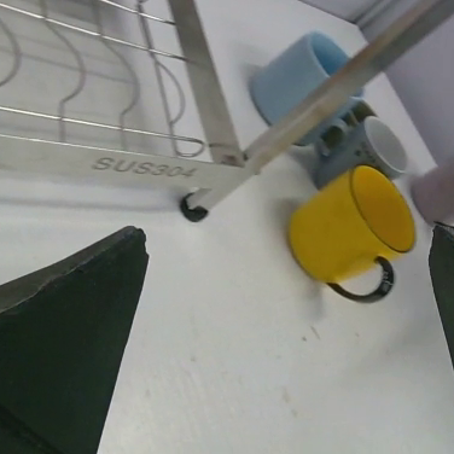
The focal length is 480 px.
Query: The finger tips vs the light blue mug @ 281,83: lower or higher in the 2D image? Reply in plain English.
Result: The finger tips are lower in the 2D image.
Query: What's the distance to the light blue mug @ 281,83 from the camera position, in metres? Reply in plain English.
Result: It's roughly 0.493 meters from the lens.
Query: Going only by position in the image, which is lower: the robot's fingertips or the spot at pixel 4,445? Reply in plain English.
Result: In the image, the spot at pixel 4,445 appears lower than the robot's fingertips.
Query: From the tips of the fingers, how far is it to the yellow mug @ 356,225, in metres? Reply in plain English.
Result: Around 0.242 meters to the yellow mug @ 356,225.
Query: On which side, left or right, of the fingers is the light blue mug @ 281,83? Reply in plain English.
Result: Left, as far as I can tell.
